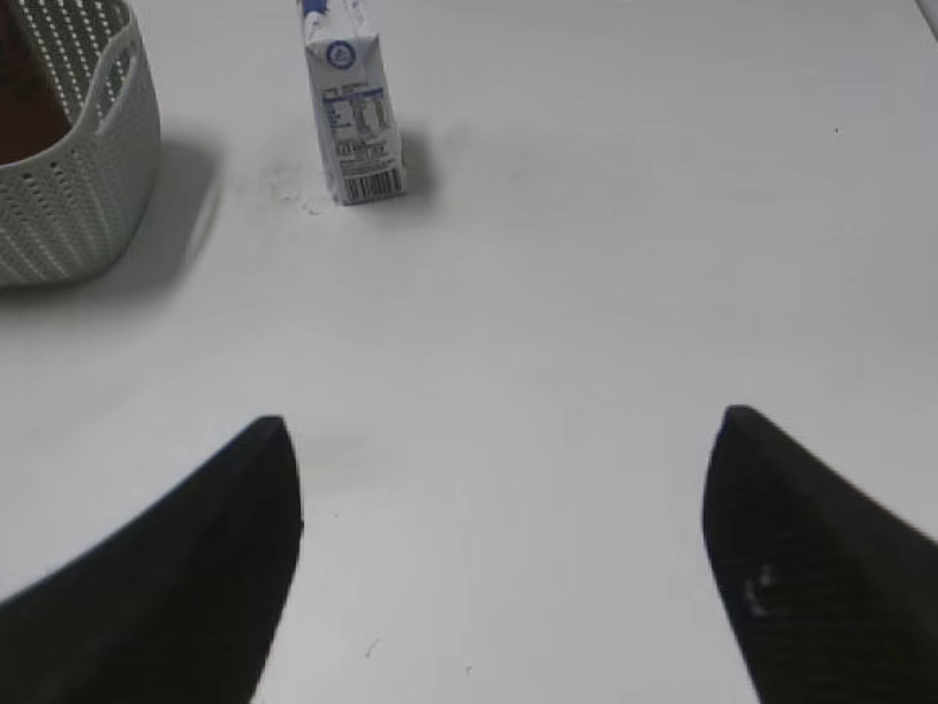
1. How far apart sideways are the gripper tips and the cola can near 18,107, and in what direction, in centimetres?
Left 22.2 cm.
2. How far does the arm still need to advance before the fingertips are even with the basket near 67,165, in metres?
Roughly 0.257 m.
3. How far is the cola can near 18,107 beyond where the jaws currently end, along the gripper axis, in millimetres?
Roughly 286 mm.
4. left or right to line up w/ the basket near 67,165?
Left.
